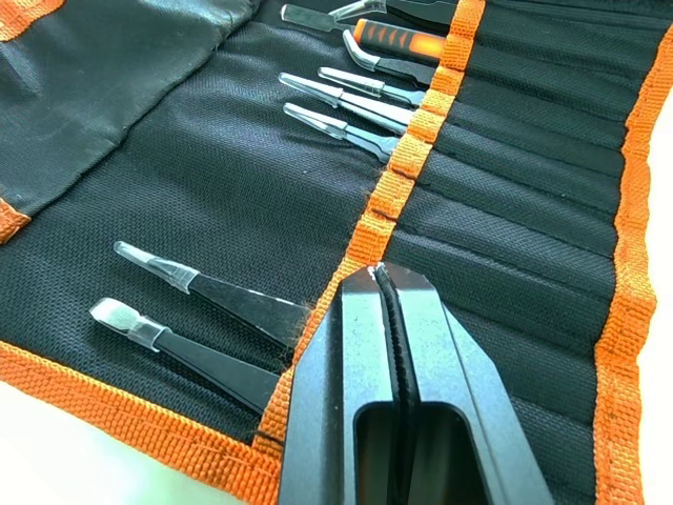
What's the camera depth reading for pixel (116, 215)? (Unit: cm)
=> About 12.2 centimetres.
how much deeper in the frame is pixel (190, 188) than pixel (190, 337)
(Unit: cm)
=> About 2.2 centimetres.
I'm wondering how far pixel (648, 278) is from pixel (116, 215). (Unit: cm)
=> About 15.5 centimetres.
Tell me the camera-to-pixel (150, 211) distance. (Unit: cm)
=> About 12.3 centimetres.
